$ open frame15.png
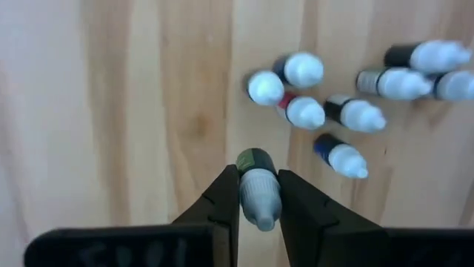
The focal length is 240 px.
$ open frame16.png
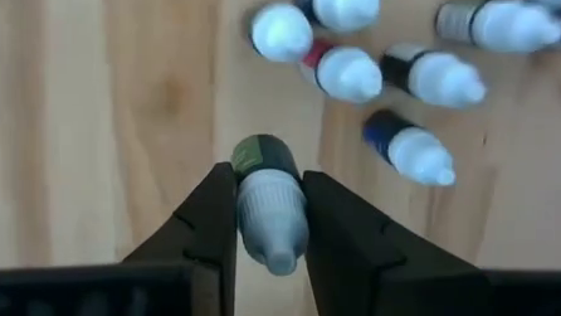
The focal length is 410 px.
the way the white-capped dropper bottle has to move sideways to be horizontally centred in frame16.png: left.
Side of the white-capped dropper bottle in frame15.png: right.
